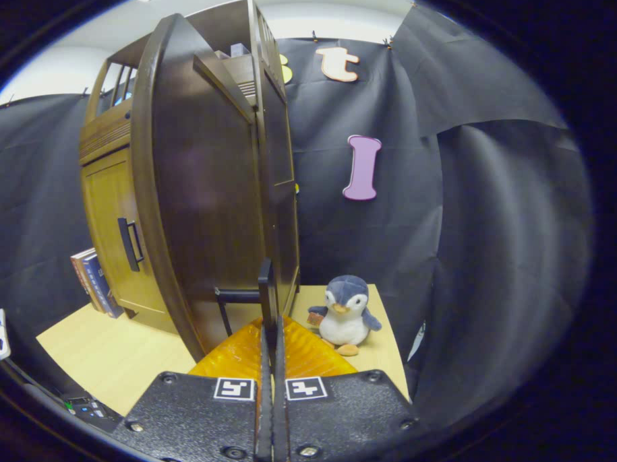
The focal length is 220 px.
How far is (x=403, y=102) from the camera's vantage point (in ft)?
0.794

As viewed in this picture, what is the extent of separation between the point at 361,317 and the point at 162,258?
132 millimetres

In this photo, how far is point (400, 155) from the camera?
0.869 feet

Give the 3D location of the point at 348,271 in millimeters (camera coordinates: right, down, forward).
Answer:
(61, 68, 313)

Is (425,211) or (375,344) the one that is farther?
(425,211)

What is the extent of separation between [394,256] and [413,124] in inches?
8.88

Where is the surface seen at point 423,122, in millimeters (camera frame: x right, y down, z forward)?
(176, -175, 243)

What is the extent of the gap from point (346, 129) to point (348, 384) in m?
0.294

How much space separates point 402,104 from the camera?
0.797 feet

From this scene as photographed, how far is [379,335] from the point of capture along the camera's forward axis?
0.512 feet

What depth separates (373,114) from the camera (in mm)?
248

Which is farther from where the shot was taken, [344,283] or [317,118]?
[317,118]

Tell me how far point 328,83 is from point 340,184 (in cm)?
17.3

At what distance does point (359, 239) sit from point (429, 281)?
0.150 m

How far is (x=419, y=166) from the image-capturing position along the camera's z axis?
0.878ft

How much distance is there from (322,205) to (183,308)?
0.801 feet

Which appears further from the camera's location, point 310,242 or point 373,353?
point 310,242

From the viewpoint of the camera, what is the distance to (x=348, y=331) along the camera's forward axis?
0.136 metres

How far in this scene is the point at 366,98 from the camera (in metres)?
0.242

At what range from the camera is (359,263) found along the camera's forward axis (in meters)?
0.310

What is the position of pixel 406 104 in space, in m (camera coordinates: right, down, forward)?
(0.158, -0.211, 0.243)
